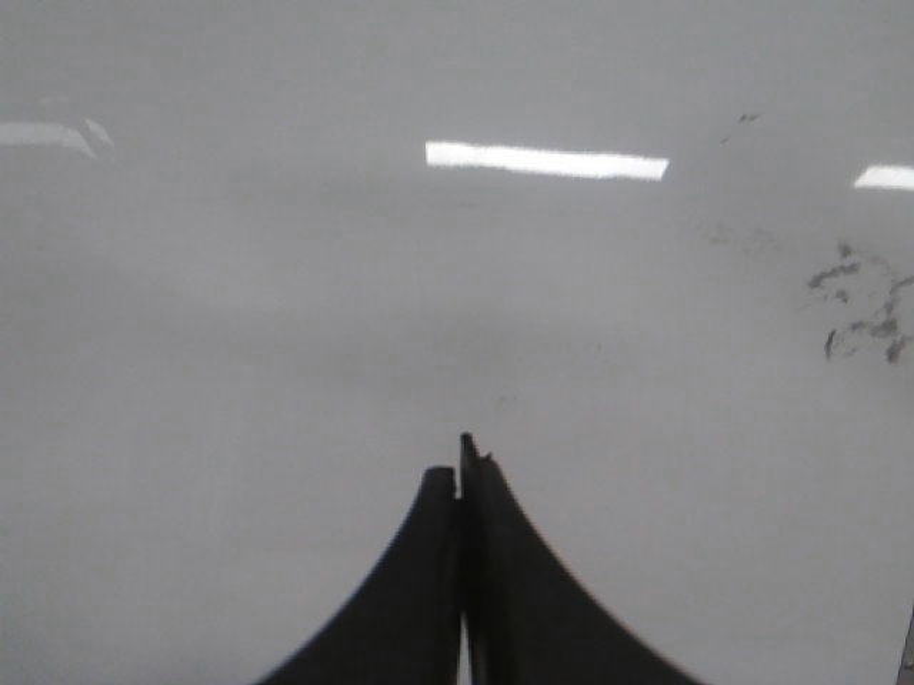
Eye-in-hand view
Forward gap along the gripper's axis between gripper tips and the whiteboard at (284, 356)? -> 9.2 in or so.
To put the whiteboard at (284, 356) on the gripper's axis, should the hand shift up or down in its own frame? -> It's down.
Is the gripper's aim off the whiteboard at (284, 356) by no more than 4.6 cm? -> no
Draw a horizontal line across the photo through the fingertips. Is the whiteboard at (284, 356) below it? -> No.
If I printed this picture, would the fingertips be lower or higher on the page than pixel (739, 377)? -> In the picture, the fingertips appear lower than pixel (739, 377).
